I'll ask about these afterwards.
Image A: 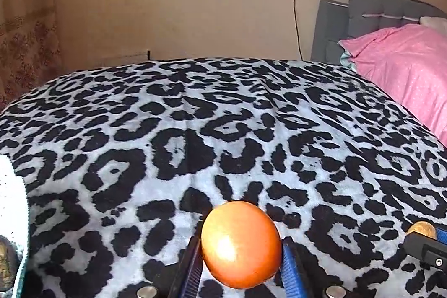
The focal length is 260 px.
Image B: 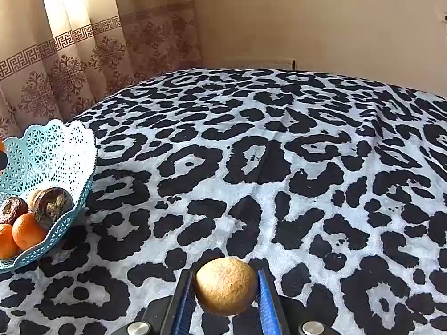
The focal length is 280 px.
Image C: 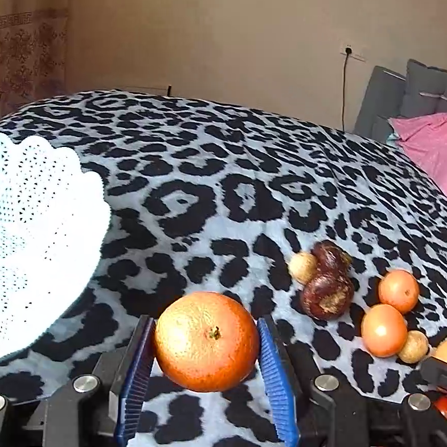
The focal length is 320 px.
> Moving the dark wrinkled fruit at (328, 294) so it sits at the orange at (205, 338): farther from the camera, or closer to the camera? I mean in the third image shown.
closer
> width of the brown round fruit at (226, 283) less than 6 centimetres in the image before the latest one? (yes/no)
Yes
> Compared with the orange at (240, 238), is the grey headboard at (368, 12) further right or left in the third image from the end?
right
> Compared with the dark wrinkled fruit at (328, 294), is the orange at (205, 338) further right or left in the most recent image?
left
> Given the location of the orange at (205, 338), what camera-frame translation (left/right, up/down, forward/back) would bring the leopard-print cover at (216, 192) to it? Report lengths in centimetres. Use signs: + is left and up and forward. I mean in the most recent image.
[1.2, -8.4, -21.1]
